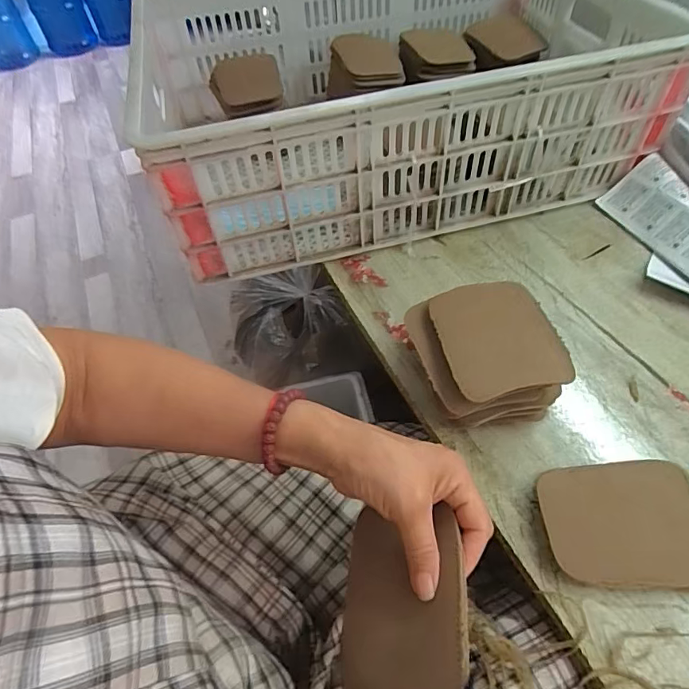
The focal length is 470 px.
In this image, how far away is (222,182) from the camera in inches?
17.80

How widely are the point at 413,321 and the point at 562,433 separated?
0.16 m

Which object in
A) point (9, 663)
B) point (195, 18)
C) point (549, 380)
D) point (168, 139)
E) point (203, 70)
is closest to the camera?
point (9, 663)

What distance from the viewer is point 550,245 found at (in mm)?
567

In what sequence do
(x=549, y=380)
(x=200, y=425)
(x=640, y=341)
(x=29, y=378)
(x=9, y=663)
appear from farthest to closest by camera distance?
1. (x=640, y=341)
2. (x=549, y=380)
3. (x=200, y=425)
4. (x=29, y=378)
5. (x=9, y=663)

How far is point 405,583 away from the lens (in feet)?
0.99

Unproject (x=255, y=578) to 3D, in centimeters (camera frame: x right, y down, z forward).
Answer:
(-7.0, 18.5, 37.7)

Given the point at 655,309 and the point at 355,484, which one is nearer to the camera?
the point at 355,484

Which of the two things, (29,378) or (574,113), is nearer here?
(29,378)

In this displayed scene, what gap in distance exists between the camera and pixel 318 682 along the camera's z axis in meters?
0.34

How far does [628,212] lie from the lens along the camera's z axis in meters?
0.57

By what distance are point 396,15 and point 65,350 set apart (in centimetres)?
77.9

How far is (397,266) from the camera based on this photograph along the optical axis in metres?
0.56

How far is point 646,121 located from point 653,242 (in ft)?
0.47

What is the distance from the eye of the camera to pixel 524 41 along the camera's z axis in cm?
74.8

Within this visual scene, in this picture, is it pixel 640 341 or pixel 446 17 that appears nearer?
pixel 640 341

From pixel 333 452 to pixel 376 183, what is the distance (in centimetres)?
32.1

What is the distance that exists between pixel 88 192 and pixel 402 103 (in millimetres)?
1870

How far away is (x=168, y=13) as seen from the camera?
69.5cm

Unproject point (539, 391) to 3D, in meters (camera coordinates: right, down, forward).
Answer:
(0.159, 0.037, 0.379)

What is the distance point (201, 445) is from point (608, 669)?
0.31m

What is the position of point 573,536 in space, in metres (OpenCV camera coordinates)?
(0.169, 0.141, 0.345)

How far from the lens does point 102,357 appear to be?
0.33m
